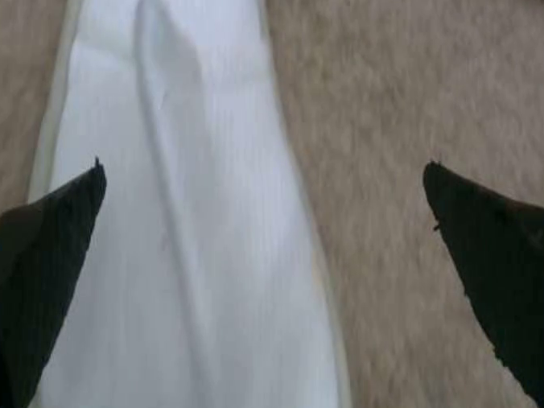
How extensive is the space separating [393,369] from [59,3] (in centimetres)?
19.5

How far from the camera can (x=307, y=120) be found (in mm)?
202

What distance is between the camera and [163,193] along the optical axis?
0.15 meters

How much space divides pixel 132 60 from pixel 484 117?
22.2cm

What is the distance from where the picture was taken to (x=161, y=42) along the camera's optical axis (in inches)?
6.58

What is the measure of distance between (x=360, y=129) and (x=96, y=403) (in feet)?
0.52

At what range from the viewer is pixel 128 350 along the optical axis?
0.451 feet

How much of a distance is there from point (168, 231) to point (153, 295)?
0.063 feet

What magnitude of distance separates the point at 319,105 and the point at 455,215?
0.11m

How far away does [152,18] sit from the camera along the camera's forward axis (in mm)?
167

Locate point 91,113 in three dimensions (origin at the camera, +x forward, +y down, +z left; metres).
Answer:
(0.151, -0.027, 0.073)

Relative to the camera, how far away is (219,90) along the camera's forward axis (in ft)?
0.59

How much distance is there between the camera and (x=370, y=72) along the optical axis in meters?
0.23

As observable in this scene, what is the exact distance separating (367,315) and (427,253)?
49 millimetres

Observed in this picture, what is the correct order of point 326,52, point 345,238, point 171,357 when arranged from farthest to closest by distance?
point 326,52, point 345,238, point 171,357

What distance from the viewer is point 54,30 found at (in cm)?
15.9

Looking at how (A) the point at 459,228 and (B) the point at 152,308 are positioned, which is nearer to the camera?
(A) the point at 459,228

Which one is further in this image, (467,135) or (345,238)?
(467,135)

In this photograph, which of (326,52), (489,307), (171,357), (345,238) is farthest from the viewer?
(326,52)

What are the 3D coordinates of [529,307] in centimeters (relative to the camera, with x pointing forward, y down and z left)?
(8.9, 1.6, -5.5)

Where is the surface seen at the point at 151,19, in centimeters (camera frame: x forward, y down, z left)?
(16.7, -6.2, 5.4)

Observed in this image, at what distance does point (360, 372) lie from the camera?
0.17m

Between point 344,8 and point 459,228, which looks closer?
point 459,228
